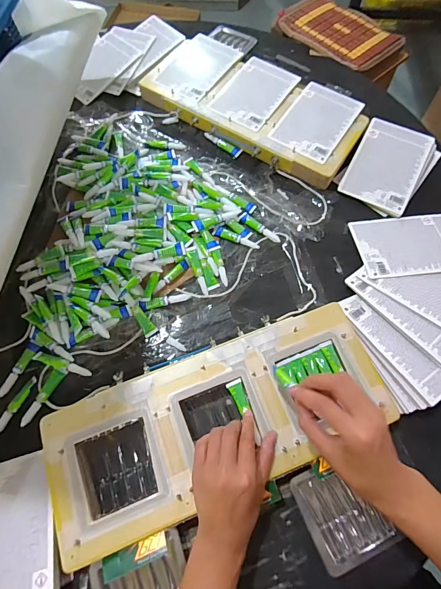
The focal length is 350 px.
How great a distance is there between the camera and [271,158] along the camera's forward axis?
2.028 feet

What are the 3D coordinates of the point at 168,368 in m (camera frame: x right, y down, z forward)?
(-0.069, 0.097, 0.480)

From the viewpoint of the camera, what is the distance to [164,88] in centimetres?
66.1

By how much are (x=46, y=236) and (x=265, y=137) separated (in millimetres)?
422

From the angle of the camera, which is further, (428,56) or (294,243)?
(428,56)

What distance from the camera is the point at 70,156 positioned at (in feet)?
2.142

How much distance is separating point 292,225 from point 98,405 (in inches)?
15.84

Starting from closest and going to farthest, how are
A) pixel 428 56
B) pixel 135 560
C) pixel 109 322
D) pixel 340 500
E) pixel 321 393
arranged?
pixel 321 393 → pixel 135 560 → pixel 340 500 → pixel 109 322 → pixel 428 56

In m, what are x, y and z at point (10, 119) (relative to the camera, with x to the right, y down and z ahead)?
(-0.264, -0.222, 0.430)

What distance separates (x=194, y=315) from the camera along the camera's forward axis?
539 mm

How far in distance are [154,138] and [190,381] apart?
460 mm

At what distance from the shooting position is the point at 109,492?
0.441 metres

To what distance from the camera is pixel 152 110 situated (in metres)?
0.685

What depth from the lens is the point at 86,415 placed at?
460 millimetres

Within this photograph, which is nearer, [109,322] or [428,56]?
[109,322]

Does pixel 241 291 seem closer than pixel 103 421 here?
No

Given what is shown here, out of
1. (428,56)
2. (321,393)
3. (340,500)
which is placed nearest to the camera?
(321,393)

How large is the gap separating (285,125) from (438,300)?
38.9cm

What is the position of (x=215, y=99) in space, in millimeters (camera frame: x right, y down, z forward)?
(-9, -374, 647)

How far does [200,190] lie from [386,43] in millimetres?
839

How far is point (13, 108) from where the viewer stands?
1.409 feet

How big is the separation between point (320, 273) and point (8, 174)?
18.18 inches

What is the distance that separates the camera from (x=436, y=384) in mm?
465
